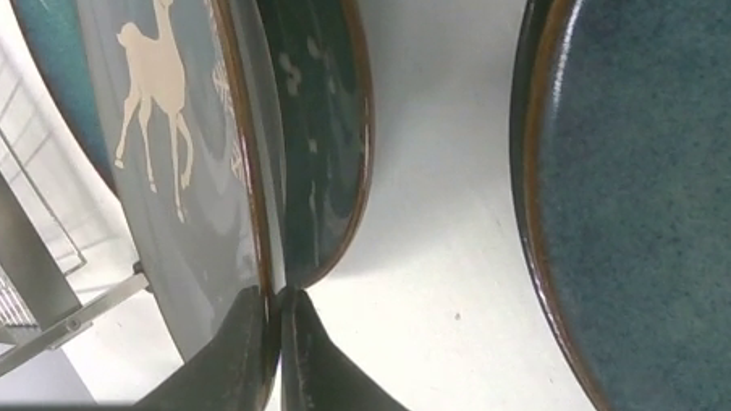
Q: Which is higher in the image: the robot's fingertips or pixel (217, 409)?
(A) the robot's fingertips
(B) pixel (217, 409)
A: A
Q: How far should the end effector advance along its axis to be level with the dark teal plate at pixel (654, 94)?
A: 0.8 centimeters
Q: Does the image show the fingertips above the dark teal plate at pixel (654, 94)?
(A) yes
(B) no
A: B
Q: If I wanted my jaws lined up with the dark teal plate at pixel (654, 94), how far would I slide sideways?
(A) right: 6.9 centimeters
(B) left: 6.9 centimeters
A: A
